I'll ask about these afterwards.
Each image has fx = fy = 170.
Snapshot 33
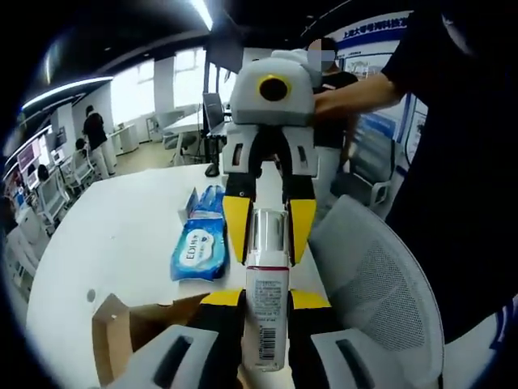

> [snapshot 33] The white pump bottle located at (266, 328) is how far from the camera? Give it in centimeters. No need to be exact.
9 centimetres.
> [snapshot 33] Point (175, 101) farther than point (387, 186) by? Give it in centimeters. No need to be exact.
203 centimetres.
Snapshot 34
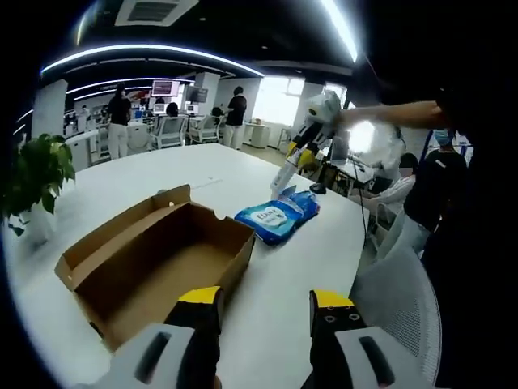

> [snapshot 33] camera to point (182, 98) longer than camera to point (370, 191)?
Yes.
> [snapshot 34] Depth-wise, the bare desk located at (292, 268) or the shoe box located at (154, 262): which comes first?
The shoe box.
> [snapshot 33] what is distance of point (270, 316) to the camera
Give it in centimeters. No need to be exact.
9 centimetres.
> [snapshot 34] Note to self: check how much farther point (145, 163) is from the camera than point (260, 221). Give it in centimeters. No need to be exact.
24 centimetres.
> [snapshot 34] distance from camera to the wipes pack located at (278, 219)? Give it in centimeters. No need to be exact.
44 centimetres.
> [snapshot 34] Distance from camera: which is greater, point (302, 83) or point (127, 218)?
Point (302, 83).
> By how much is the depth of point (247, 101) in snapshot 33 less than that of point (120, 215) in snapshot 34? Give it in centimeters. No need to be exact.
17 centimetres.
